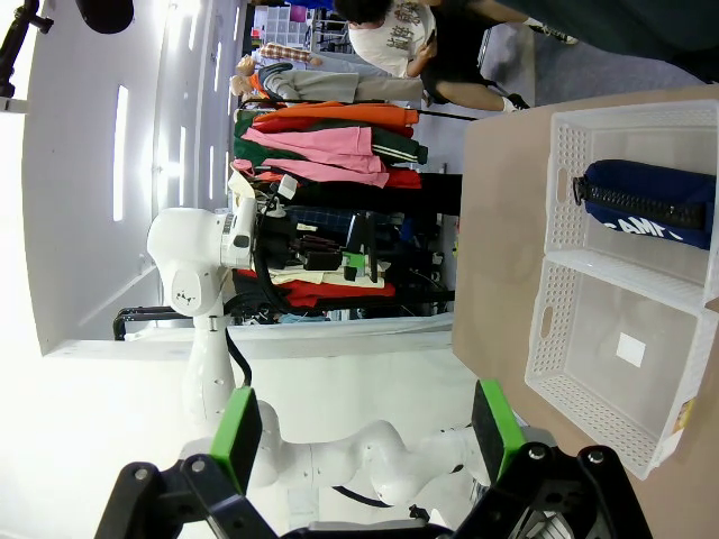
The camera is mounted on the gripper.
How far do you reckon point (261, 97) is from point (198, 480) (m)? The Euclidean distance from point (261, 97) to point (198, 480) measures 3.08m.
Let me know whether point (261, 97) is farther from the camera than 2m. Yes.
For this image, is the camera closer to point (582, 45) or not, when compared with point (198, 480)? No.
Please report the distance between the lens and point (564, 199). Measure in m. Point (564, 199) is at a depth of 0.55m.
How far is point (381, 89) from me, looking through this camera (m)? From the viewpoint of this photo, point (381, 89) is 2.85m away.
